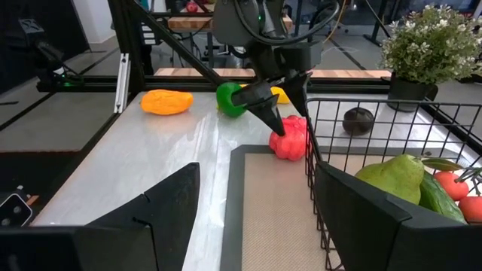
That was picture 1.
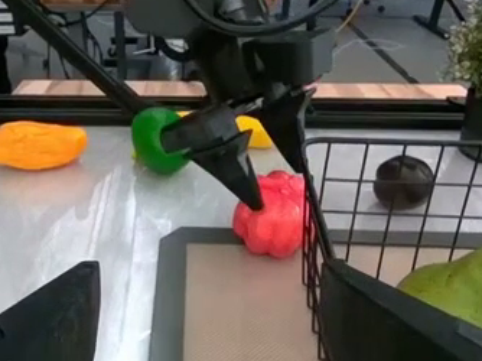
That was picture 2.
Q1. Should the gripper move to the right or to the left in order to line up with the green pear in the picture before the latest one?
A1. right

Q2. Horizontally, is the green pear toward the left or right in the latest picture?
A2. right

